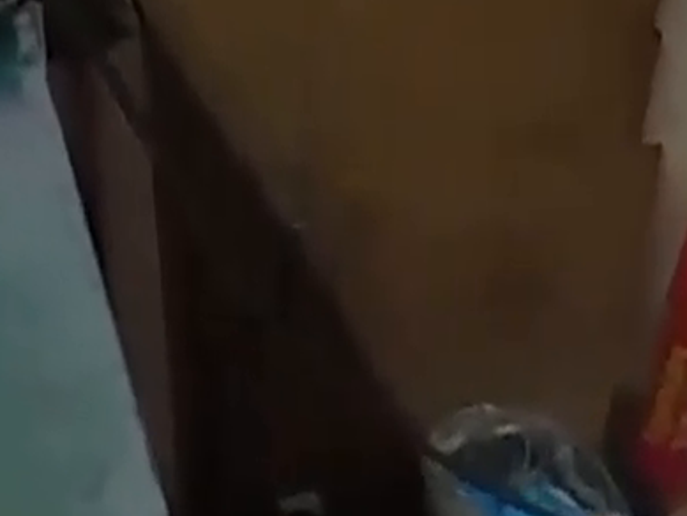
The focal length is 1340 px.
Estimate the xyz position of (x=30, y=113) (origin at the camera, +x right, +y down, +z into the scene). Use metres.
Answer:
(-0.114, -0.052, 0.490)

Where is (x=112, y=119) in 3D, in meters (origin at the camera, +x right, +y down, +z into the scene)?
(-0.146, -0.086, 0.851)

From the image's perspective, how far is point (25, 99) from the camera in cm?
49.6

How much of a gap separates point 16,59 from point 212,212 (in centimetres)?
40.2

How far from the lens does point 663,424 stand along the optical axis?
3.683 ft

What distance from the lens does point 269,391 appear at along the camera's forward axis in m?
1.02

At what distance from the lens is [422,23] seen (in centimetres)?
93.3

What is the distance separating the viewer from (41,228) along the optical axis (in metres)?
0.44

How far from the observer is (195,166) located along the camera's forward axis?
889 millimetres

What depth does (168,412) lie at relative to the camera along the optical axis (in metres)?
1.00

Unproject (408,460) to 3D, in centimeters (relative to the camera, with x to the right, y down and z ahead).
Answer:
(5.3, 16.4, 107.4)

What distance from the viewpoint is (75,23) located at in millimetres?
795

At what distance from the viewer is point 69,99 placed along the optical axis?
0.84 m
